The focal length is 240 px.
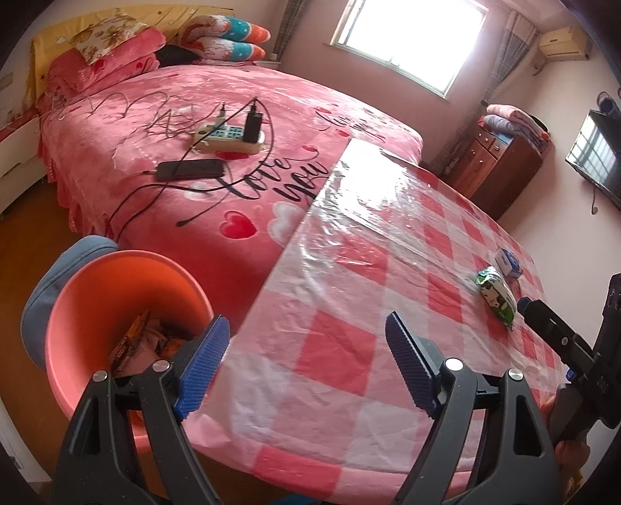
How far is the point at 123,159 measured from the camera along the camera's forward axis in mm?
368

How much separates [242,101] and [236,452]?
0.973m

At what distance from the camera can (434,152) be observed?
220.6cm

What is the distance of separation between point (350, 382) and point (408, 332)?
88 mm

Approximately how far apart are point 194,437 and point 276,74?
1.988 meters

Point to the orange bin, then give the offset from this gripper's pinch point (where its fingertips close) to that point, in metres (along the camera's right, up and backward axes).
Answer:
(117, 295), offset (-0.257, -0.022, -0.113)

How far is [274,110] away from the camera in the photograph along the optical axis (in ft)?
2.464

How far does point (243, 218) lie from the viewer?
0.346 meters

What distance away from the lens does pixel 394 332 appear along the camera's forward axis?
10.1 centimetres

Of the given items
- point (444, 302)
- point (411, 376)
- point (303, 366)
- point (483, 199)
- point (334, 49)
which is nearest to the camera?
point (411, 376)

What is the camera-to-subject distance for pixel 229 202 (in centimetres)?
36.4

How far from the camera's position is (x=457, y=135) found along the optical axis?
194.7 centimetres

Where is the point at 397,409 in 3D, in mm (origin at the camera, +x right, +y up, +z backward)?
(71, -121, -147)

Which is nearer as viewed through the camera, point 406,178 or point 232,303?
point 232,303

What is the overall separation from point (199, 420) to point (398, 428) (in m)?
0.143

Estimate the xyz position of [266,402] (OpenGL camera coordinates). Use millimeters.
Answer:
(-26, -95, -130)

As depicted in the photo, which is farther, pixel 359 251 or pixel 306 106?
pixel 306 106

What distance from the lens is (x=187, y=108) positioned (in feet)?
2.005
